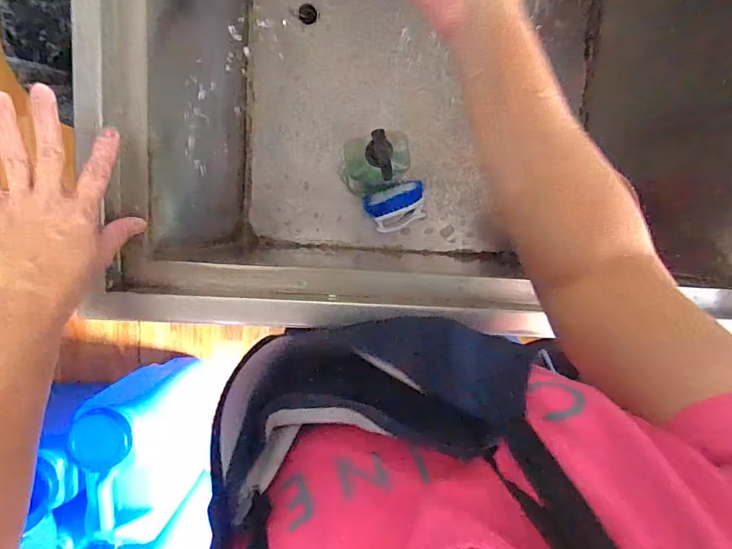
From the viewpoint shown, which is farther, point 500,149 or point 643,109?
point 643,109

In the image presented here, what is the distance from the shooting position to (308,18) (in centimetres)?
78.7

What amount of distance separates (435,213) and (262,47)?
42.9cm

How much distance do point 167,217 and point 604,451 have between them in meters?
0.451

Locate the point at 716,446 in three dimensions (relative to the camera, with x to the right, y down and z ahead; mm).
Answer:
(147, 72, 186)

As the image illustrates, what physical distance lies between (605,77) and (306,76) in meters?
0.527

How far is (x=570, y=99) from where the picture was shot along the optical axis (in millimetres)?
867

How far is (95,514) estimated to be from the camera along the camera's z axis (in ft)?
3.262

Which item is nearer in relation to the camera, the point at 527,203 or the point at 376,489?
the point at 376,489

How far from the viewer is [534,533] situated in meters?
0.174

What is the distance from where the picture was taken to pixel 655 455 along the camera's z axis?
19.1cm

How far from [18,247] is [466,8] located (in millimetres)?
384

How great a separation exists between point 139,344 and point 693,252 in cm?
141.8

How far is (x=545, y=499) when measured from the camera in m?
0.182

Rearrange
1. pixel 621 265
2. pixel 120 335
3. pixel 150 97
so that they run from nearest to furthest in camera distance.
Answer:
pixel 621 265 < pixel 150 97 < pixel 120 335

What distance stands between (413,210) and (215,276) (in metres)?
0.471

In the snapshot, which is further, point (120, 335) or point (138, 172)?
point (120, 335)

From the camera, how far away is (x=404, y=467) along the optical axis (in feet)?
0.823

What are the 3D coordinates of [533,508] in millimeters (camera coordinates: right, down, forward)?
(70, 97, 184)

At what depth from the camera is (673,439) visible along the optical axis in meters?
0.198

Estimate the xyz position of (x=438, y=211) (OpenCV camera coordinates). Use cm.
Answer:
(13.8, -11.9, 84.7)

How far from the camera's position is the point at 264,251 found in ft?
2.748

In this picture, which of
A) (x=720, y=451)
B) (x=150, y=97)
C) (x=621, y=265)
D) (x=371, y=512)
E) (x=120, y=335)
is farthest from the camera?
(x=120, y=335)
